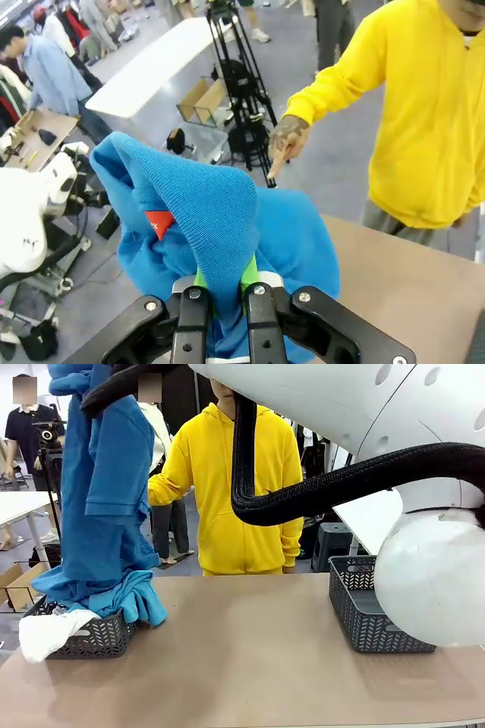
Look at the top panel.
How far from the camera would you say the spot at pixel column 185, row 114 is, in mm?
2312 mm

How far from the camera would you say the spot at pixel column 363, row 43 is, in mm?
567 mm

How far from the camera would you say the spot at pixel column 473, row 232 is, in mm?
1375 mm

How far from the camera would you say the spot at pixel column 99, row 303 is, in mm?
1791 mm

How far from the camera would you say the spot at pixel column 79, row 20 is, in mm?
3930 mm

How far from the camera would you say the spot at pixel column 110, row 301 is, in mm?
1783 mm

